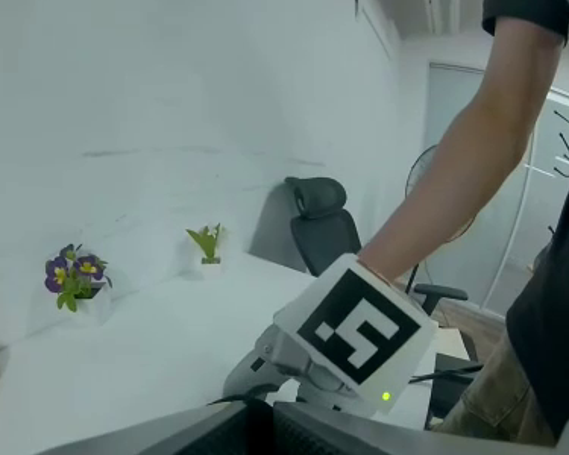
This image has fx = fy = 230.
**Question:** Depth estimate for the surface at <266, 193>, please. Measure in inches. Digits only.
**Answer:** 32.0

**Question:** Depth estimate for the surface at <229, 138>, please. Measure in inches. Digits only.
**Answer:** 25.2

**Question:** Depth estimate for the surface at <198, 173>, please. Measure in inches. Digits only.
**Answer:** 22.4

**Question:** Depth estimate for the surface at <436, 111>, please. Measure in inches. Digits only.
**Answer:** 83.0

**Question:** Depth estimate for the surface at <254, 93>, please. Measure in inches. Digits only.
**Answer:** 26.8

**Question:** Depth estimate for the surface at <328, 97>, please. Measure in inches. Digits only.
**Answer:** 41.9

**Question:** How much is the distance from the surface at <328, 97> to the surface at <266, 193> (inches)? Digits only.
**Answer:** 24.2

